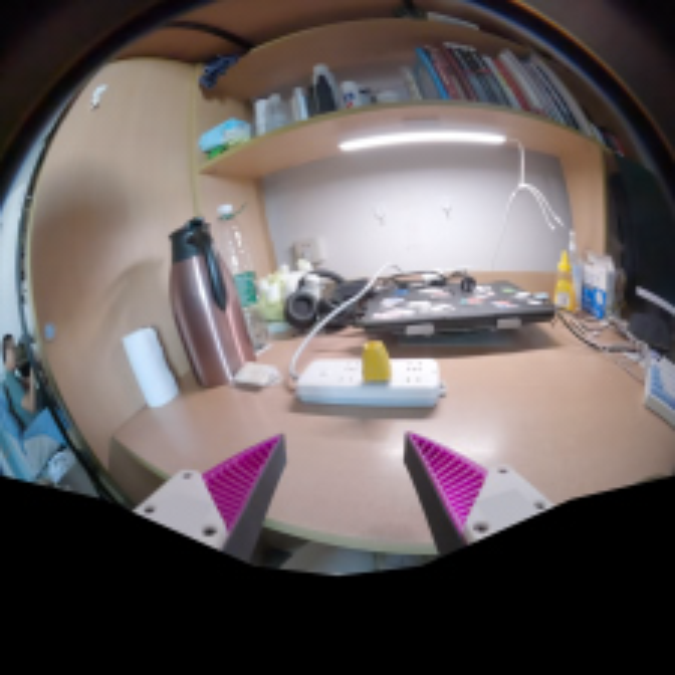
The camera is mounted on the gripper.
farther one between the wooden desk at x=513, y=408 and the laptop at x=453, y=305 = laptop
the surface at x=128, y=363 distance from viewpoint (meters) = 0.350
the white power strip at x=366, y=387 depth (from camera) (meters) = 0.304
